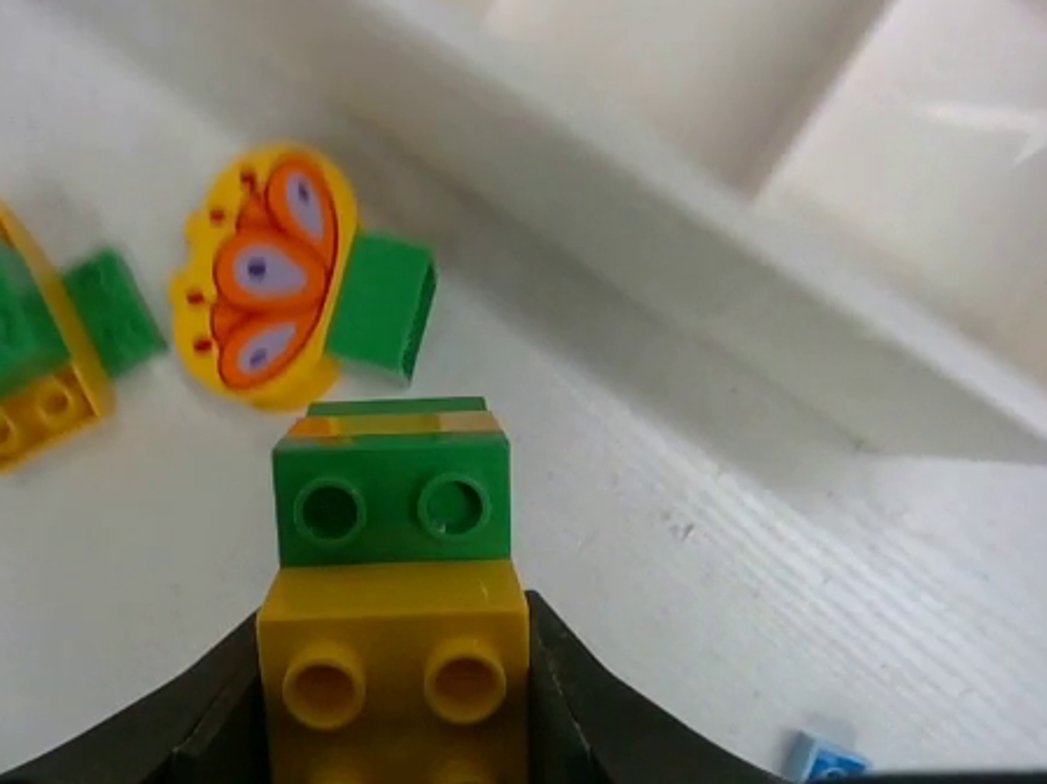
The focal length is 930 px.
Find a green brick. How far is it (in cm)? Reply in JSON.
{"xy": [101, 290], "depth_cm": 24.0}
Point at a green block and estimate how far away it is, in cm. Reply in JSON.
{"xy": [385, 290], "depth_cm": 22.0}
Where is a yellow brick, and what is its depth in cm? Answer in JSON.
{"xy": [392, 663], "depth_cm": 11.1}
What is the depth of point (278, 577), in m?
0.123
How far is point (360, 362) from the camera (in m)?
0.221
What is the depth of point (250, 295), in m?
0.221
